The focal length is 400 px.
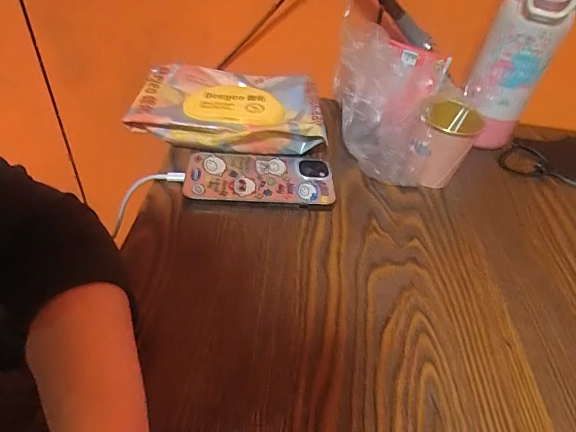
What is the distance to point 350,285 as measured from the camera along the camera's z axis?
1.088ft

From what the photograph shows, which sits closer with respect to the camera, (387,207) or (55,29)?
(387,207)

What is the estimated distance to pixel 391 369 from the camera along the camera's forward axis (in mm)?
286

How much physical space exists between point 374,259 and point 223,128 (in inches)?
8.28

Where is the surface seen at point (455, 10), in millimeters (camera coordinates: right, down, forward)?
(238, -292, 575)

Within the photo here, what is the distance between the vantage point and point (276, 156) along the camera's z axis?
1.452 ft

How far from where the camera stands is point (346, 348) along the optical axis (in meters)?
0.29

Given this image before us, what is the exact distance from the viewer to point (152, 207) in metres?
0.38

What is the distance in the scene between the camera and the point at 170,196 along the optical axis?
39.4cm

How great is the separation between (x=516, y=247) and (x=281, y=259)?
0.729ft

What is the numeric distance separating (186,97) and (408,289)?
32.6cm

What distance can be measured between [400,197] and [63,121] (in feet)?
1.69

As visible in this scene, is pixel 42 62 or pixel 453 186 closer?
pixel 453 186

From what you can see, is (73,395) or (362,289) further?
(362,289)

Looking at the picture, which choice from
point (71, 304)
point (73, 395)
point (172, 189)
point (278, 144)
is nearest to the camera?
point (73, 395)

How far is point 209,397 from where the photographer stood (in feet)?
0.86

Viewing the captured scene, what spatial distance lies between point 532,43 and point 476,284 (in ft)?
0.81

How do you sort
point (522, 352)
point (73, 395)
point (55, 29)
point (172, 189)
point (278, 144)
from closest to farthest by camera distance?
point (73, 395)
point (522, 352)
point (172, 189)
point (278, 144)
point (55, 29)

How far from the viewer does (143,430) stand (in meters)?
0.18

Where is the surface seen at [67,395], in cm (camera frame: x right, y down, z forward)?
(-10.2, 8.3, 18.7)

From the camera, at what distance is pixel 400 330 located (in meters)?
0.31

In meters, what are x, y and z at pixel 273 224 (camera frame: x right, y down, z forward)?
(-0.013, 0.008, 0.382)

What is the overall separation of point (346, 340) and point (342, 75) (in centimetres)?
31.3
